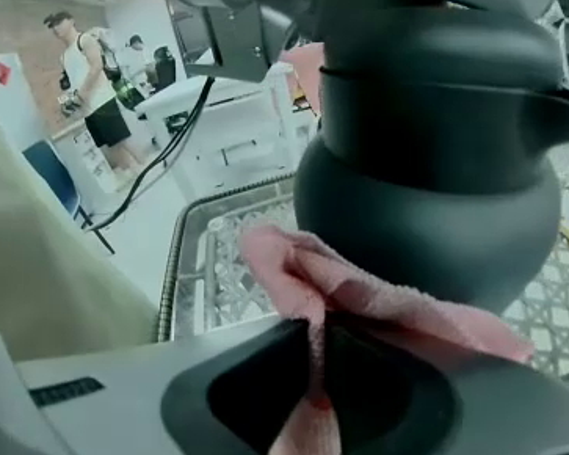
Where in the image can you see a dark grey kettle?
[438,171]

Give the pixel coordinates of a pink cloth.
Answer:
(361, 298)

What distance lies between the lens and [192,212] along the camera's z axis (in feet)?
1.283

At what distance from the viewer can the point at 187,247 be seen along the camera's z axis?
1.111 feet

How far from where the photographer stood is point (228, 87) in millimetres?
763

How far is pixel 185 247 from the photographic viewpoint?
33.8 cm

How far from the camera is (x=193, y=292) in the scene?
287mm

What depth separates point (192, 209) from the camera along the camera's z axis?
39.5 centimetres
